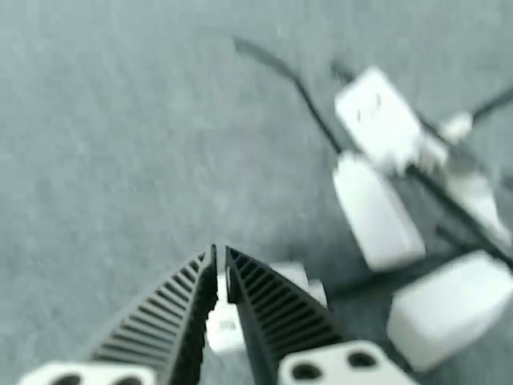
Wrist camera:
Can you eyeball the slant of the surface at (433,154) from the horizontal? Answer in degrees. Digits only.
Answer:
3
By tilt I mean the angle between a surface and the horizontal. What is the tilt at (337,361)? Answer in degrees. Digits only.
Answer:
43
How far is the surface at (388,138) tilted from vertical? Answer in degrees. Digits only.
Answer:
66
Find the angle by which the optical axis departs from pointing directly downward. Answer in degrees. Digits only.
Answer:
26
